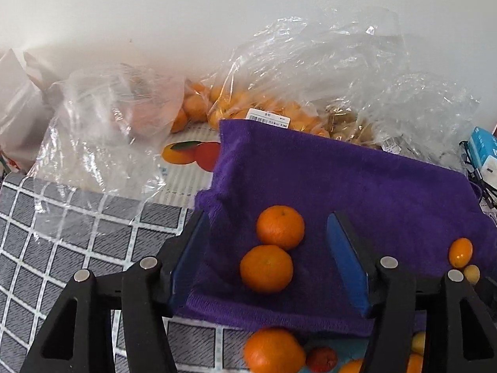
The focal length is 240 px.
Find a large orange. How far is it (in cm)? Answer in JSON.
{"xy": [280, 227], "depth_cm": 18.8}
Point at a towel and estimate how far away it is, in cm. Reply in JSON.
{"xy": [409, 207], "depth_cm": 25.9}
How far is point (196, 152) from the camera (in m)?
0.288
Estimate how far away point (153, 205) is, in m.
0.209
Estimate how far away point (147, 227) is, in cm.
19.3
